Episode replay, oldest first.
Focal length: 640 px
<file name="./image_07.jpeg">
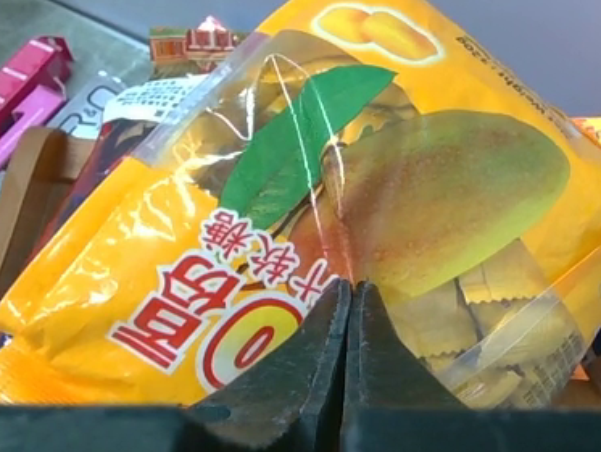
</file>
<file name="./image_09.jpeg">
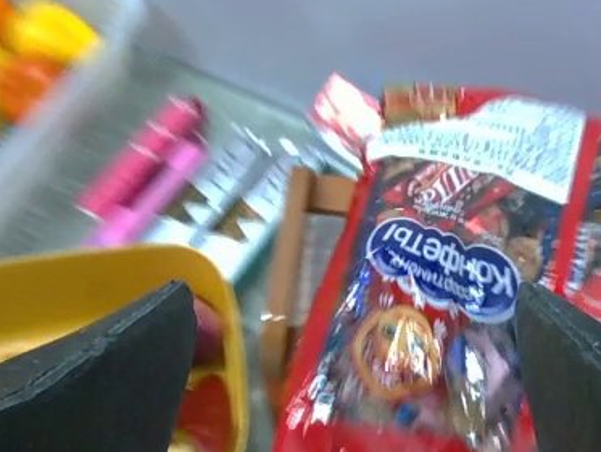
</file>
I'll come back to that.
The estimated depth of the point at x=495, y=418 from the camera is 0.246 m.
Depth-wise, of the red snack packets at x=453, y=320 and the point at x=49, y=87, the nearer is the red snack packets at x=453, y=320.
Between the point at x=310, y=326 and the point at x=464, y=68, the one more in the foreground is the point at x=310, y=326.
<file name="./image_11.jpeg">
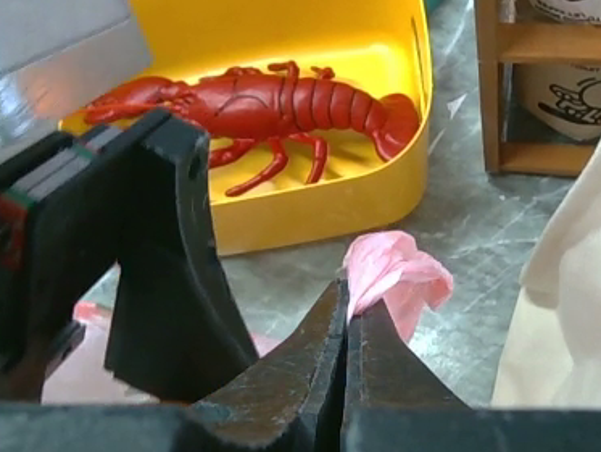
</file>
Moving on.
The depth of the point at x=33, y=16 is 0.102 m.
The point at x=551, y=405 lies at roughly 0.357 m from the camera.
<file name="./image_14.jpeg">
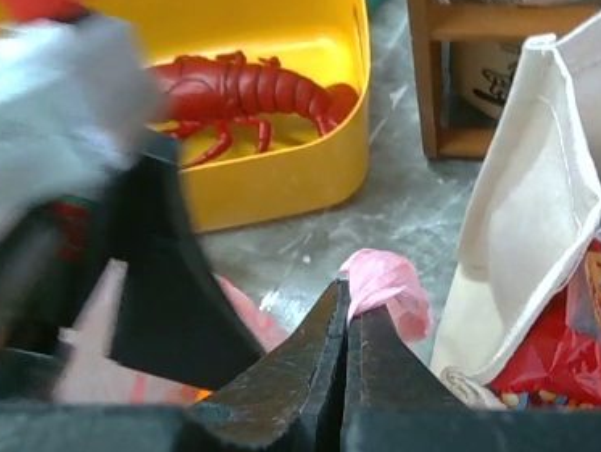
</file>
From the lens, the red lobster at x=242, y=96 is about 0.487 m away.
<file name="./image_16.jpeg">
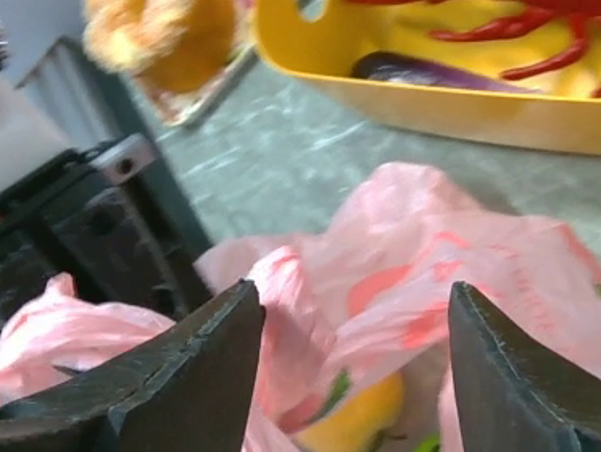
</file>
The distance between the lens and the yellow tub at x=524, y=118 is 0.331 m.
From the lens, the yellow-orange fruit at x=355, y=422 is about 0.377 m away.
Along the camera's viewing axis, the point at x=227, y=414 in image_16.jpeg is 0.121 m out.
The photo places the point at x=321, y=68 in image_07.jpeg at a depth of 0.165 m.
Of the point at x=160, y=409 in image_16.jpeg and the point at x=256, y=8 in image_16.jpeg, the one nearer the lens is the point at x=160, y=409 in image_16.jpeg.
